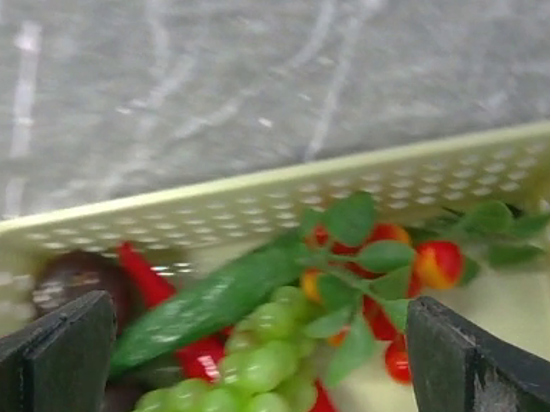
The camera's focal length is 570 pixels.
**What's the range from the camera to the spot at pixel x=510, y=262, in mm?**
~297 millimetres

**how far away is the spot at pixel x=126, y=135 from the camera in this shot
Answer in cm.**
~36.0 centimetres

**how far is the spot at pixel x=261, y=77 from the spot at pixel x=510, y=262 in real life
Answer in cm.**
~18.5 centimetres

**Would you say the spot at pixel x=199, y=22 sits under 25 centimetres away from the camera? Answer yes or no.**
No

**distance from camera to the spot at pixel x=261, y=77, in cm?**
~36.0 centimetres

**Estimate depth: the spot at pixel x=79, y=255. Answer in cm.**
~28.7 centimetres

